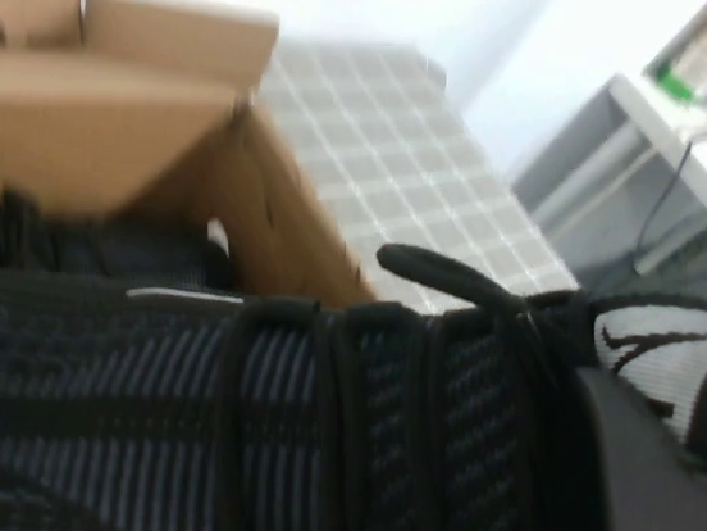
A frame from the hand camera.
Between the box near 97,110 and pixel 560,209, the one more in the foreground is the box near 97,110.
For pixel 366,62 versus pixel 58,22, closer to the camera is pixel 58,22.
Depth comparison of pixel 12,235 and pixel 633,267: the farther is pixel 633,267.
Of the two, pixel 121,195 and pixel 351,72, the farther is pixel 351,72.
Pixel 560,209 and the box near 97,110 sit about 42 inches from each other.
